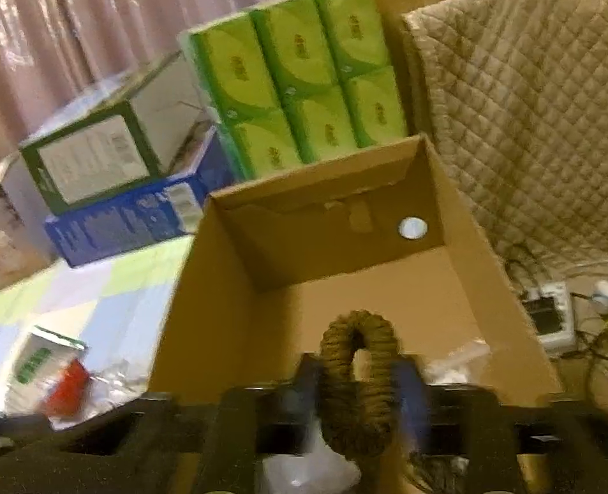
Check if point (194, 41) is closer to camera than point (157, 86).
Yes.
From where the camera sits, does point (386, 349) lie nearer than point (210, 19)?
Yes.
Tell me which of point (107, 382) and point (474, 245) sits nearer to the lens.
Should be point (474, 245).
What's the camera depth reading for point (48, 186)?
Around 63.7cm.
